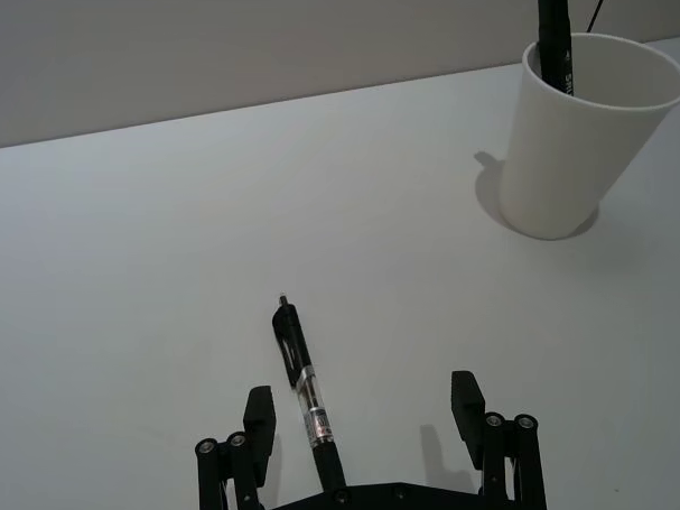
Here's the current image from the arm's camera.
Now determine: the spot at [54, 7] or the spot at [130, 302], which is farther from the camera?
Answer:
The spot at [54, 7]
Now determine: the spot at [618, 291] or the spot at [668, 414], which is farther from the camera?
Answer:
The spot at [618, 291]
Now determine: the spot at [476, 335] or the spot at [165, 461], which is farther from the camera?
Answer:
The spot at [476, 335]
